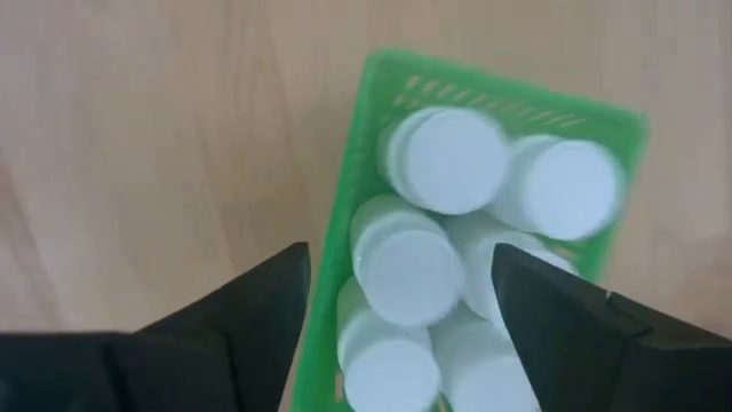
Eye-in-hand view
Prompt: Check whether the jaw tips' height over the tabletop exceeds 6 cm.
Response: Yes

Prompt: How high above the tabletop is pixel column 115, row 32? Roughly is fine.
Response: Roughly 0 cm

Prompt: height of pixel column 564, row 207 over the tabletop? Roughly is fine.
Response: Roughly 7 cm

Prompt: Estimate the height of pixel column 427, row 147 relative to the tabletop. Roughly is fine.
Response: Roughly 7 cm

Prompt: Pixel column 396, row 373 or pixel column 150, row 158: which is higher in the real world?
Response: Pixel column 396, row 373

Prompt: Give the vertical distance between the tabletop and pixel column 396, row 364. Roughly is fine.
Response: Roughly 8 cm

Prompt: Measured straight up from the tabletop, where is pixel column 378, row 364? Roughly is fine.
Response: Roughly 8 cm

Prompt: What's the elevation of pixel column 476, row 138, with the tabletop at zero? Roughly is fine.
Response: Roughly 7 cm

